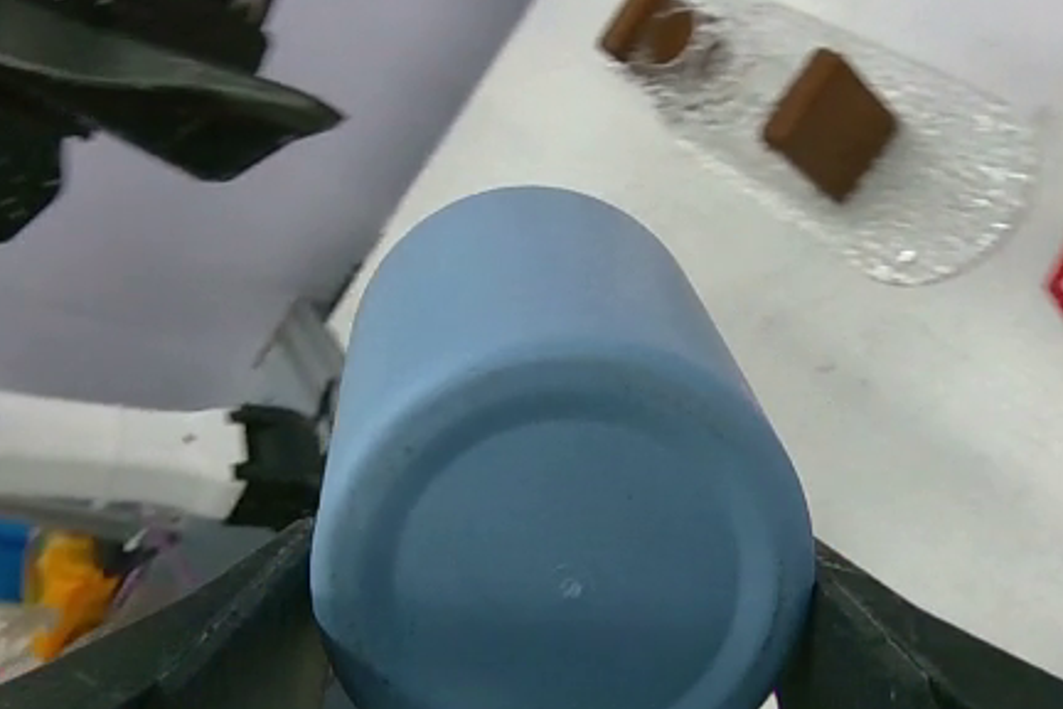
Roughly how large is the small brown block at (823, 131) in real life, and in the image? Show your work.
True size ≈ 5.7 cm
Opposite edges: (796, 168), (862, 82)
Size in pixels = sqrt((862 - 796)^2 + (168 - 82)^2) = 108 px
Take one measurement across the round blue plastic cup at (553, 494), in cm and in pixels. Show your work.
True size ≈ 5.8 cm
Opposite edges: (320, 623), (749, 386)
Size in pixels = sqrt((749 - 320)^2 + (623 - 386)^2) = 490 px
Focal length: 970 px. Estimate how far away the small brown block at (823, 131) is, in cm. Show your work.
Depth = focal length * true size / size in pixels = 970 * 5.7 / 108 = 51.2 cm
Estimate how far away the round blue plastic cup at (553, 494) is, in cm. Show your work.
Depth = focal length * true size / size in pixels = 970 * 5.8 / 490 = 11.5 cm
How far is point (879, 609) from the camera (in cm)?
10.6
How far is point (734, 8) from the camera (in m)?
0.685
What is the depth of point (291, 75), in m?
0.851
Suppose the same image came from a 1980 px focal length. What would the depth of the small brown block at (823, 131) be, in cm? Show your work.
Depth = focal length * true size / size in pixels = 1980 * 5.7 / 108 = 104.5 cm
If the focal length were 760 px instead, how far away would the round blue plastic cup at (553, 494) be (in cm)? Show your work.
Depth = focal length * true size / size in pixels = 760 * 5.8 / 490 = 9.0 cm
